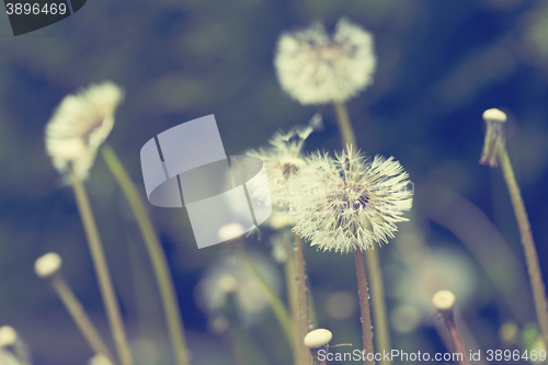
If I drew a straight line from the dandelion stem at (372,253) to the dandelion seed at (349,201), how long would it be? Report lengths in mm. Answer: 65 millimetres
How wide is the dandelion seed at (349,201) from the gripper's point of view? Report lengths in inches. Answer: 1.7 inches
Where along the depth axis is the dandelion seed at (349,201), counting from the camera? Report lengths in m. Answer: 0.169 metres
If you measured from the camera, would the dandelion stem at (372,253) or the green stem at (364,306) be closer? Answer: The green stem
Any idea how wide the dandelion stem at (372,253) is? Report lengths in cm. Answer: 0.6 centimetres
